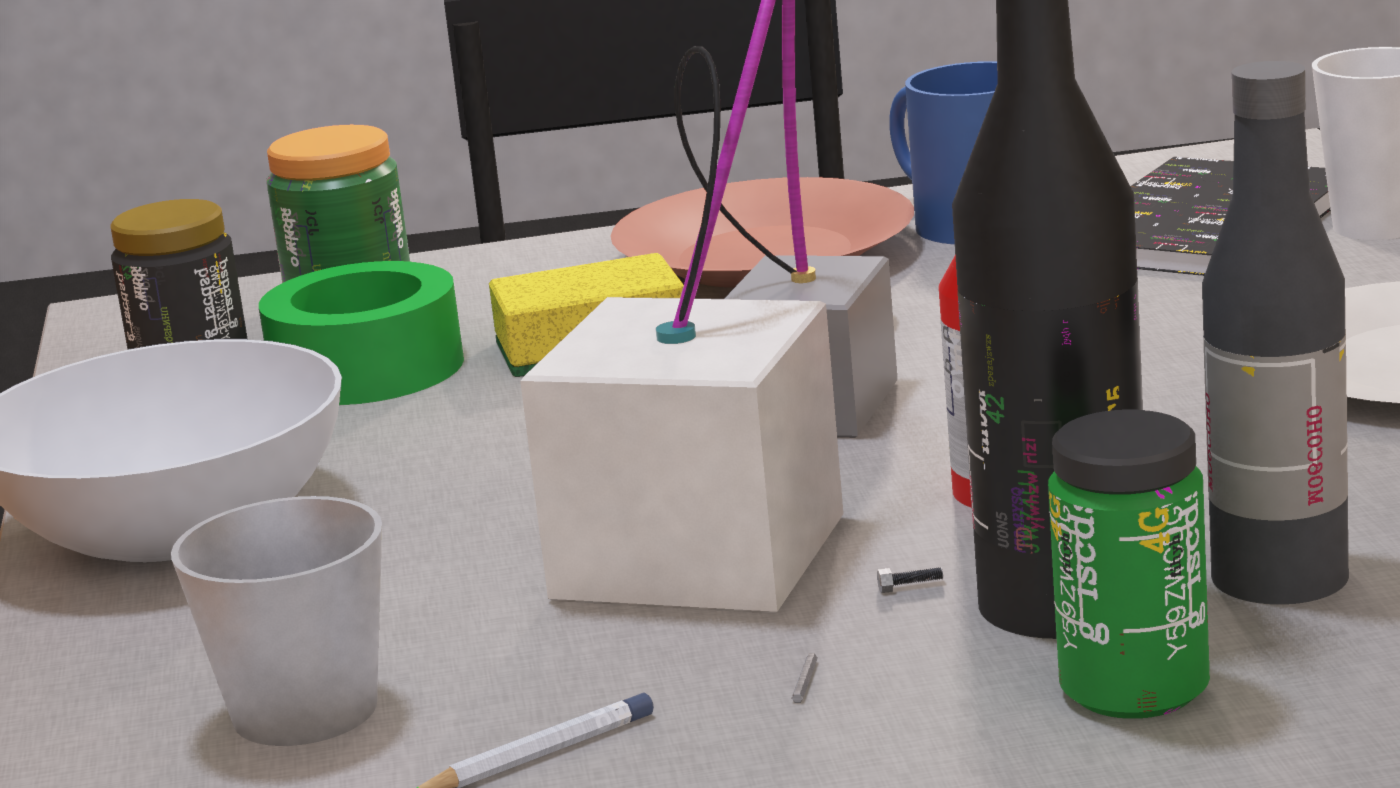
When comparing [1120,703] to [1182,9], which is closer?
[1120,703]

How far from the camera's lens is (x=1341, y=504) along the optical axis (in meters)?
1.18

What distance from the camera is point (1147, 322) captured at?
1533mm

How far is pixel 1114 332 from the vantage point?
44.48 inches

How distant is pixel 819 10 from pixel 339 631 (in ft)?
6.21

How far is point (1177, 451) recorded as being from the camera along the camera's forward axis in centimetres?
106.0

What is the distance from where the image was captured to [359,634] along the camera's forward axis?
1139 mm

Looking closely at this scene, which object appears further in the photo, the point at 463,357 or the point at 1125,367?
the point at 463,357

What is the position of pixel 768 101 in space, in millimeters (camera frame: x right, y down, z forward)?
(75, -320, 2974)

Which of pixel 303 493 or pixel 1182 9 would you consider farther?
pixel 1182 9

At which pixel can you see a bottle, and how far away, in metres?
[1275,362], 1.142 metres

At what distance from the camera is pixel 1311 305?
44.67 inches

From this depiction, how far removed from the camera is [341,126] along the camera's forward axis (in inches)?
66.30

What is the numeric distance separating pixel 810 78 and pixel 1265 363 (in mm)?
1860

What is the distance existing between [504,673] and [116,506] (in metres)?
0.22

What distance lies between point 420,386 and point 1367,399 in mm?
526

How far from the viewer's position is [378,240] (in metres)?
1.65

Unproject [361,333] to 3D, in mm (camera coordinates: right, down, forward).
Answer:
(-189, -34, 1517)
